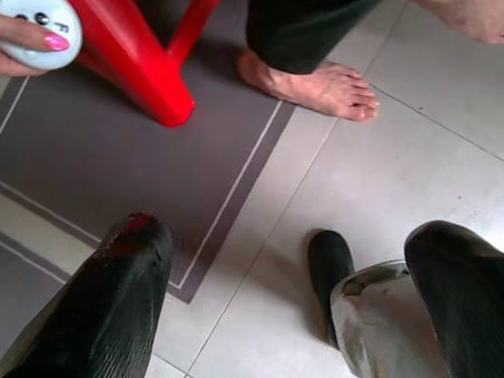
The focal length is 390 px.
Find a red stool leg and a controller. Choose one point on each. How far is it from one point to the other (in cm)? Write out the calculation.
Red stool leg: at (119, 41), depth ≈ 40.1 cm
Controller: at (53, 13), depth ≈ 29.6 cm
Difference across the image ≈ 3.0 cm
Depth difference = 40.1 − 29.6 = 10.5 cm
Straight-line distance = √(difference across the image² + depth difference²) = √(3.0² + 10.5²) = 10.9 cm
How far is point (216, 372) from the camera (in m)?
0.653
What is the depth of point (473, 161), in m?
0.625
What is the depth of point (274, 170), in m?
0.641
